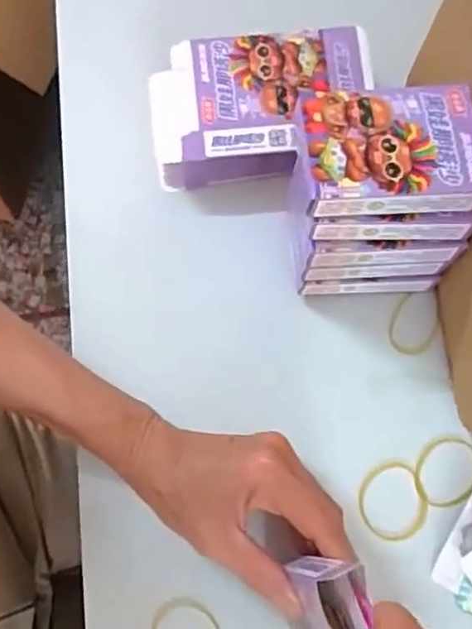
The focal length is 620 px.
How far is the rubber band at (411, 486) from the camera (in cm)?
38.4
